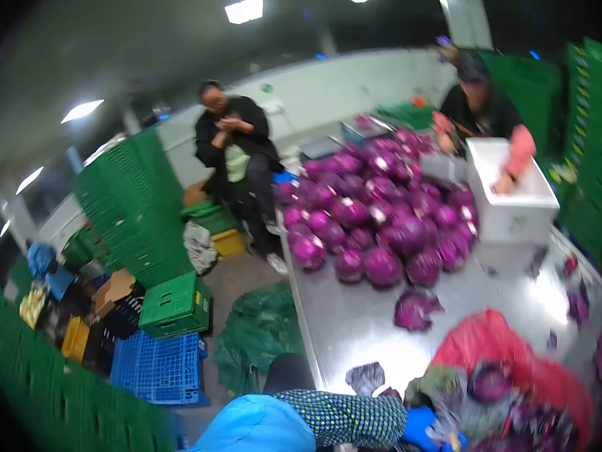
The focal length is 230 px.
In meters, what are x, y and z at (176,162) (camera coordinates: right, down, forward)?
(-3.070, -1.537, 4.907)

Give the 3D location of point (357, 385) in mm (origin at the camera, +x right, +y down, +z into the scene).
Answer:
(138, 409, 477)

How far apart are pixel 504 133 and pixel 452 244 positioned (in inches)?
28.99

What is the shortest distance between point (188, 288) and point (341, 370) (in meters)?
1.497

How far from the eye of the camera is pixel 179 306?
4.809 feet

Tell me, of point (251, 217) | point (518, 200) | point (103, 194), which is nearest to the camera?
point (518, 200)

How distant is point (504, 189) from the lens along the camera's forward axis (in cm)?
61.8

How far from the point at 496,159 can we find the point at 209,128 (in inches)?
64.99

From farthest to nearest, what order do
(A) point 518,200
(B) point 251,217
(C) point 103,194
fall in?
(B) point 251,217 → (C) point 103,194 → (A) point 518,200

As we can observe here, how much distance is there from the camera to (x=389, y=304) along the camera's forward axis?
2.094ft

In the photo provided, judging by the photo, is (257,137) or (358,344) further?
(257,137)

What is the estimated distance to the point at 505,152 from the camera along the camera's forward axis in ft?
2.348

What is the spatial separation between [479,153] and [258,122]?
54.37 inches

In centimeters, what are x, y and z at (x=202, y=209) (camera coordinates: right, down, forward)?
(-96.0, -15.7, 209.2)

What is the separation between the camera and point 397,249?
0.666 metres

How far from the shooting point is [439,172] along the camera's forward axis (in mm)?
806

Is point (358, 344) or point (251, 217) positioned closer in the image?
point (358, 344)

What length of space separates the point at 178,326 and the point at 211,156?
1311 mm

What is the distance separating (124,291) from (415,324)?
2135 millimetres

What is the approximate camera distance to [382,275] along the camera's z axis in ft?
2.137

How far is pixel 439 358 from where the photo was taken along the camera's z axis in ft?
1.457

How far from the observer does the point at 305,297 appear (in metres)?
0.764
